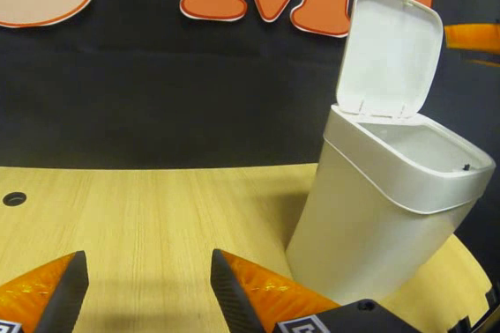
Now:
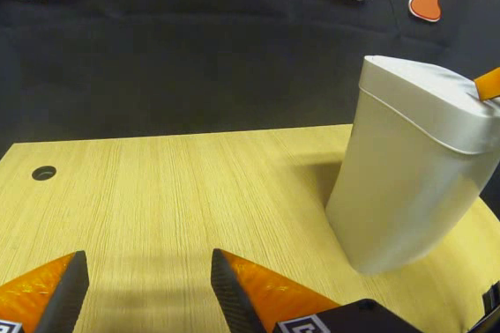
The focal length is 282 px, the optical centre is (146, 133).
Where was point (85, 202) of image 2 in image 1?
[48, 231]
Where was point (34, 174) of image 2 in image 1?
[5, 199]
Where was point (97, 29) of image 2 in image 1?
[70, 62]
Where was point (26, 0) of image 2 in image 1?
[5, 29]
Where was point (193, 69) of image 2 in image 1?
[163, 105]
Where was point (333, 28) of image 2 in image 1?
[311, 66]
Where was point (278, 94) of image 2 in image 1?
[249, 132]
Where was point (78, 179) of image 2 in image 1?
[48, 206]
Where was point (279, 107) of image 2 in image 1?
[251, 145]
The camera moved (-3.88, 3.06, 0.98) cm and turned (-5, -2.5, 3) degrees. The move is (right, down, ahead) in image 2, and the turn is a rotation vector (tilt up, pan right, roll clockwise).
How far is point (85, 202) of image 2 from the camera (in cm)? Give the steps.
In image 1: (48, 231)
Lens distortion: too large to triangulate
Depth by eye ≈ 46.5 cm
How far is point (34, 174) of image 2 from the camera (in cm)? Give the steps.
In image 1: (5, 199)
Lens distortion: too large to triangulate
Depth by eye ≈ 54.2 cm
